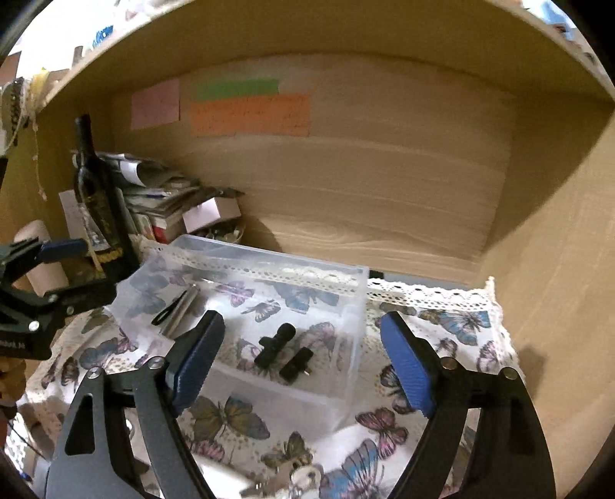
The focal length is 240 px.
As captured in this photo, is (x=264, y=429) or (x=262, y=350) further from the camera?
(x=262, y=350)

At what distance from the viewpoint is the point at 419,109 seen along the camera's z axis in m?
0.251

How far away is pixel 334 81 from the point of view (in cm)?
26.1

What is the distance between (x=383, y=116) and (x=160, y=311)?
1.332ft

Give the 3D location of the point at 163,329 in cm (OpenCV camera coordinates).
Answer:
(-17.3, 9.4, 24.9)

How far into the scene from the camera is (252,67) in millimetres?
269

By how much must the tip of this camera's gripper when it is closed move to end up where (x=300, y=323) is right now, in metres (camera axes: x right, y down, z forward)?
(-0.003, 0.048, 0.156)

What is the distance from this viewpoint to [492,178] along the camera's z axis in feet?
0.859

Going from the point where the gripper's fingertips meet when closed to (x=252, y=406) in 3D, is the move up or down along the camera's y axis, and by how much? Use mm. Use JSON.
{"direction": "down", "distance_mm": 107}

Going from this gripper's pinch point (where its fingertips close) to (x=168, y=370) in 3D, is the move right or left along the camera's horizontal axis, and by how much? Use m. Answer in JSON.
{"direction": "left", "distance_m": 0.047}

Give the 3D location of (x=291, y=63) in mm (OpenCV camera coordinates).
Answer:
(-15, -273, 256)

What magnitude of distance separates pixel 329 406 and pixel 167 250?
33.2 centimetres

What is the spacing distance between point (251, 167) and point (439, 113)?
301 millimetres

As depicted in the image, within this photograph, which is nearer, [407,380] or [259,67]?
[407,380]

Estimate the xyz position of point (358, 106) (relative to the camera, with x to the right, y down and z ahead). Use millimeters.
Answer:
(77, -203, 274)

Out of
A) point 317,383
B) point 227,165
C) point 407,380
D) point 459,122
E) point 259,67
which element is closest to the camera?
point 407,380

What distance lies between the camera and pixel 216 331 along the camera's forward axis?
99 mm

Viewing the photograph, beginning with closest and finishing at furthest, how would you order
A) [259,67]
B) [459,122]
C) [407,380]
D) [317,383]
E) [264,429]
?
[407,380] < [264,429] < [317,383] < [459,122] < [259,67]

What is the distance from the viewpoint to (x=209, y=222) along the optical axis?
344 mm

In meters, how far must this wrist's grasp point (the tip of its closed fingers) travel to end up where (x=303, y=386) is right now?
0.125

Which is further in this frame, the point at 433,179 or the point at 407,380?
the point at 433,179

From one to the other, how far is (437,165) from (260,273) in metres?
0.311

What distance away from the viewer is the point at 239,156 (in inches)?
14.02

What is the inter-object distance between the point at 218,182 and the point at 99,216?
218mm

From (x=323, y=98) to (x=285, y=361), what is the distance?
0.339 metres

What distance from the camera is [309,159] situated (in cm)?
33.5

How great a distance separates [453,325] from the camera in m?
0.269
